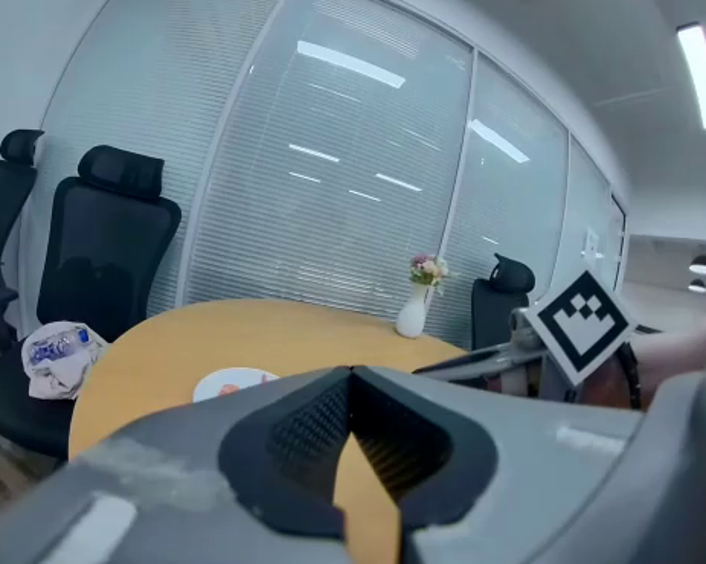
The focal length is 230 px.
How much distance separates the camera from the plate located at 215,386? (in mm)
roughly 305 millimetres

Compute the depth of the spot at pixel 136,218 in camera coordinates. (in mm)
roughly 590 millimetres

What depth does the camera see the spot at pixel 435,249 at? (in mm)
roughly 1049 millimetres

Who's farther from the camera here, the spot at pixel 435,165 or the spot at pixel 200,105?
the spot at pixel 435,165

